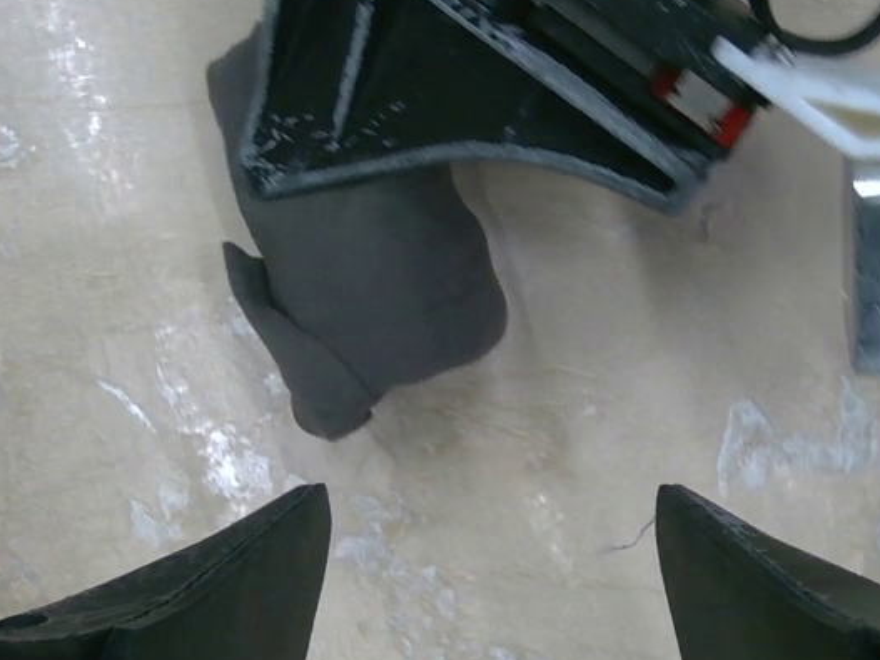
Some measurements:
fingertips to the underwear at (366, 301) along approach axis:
6 centimetres
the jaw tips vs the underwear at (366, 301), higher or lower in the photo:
lower
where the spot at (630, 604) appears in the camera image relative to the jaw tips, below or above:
below
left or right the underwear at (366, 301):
left
